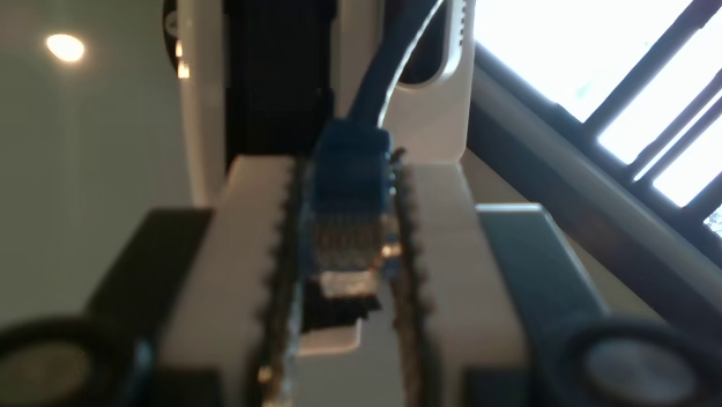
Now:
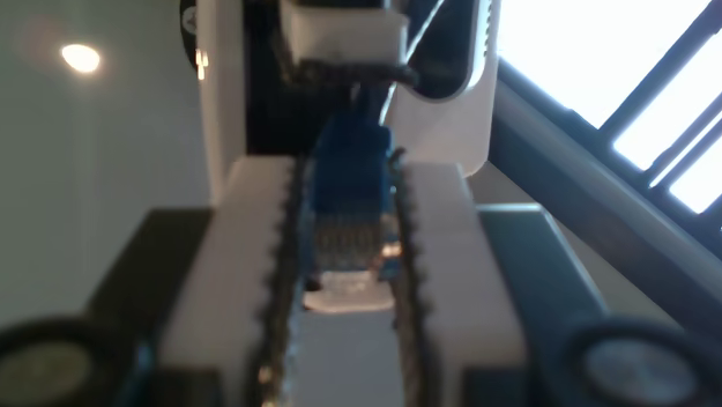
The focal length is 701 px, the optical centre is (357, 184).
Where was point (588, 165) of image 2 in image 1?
[573, 159]
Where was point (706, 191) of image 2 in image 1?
[689, 185]
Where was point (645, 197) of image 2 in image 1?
[629, 191]
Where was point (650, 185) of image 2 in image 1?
[634, 179]
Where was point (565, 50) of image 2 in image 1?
[551, 44]
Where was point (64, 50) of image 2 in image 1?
[48, 39]
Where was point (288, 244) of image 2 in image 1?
on the gripper
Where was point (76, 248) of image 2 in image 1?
[61, 239]
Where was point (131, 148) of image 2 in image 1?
[116, 139]
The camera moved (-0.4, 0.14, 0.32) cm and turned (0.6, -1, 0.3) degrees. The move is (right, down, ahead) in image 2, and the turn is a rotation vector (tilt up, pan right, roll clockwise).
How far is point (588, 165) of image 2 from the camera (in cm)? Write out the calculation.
In image 1: (573, 159)
Lens distortion: small
Without the rotation = (573, 159) rotated by (-0.6, 1, -0.3) degrees = (586, 165)
Parallax in x = 586 - 588 = -2 px, too small to triangulate
Depth: about 220.0 cm
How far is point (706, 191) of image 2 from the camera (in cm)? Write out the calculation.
In image 1: (689, 185)
Lens distortion: small
Without the rotation = (689, 185) rotated by (-0.6, 1, -0.3) degrees = (704, 191)
Parallax in x = 704 - 706 = -2 px, too small to triangulate
Depth: about 220.1 cm
